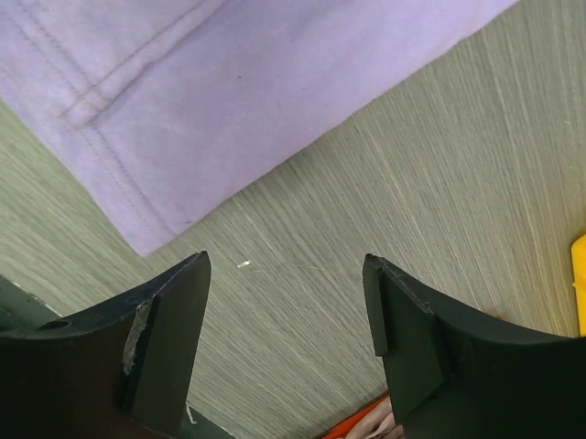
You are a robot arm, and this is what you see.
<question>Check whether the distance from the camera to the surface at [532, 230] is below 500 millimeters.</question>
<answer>Yes.</answer>
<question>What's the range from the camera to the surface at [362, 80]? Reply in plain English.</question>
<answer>Estimated at 188 millimeters.</answer>
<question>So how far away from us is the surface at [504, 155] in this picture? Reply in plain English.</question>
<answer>That's 242 millimeters.</answer>
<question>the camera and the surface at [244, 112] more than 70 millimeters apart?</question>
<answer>Yes.</answer>
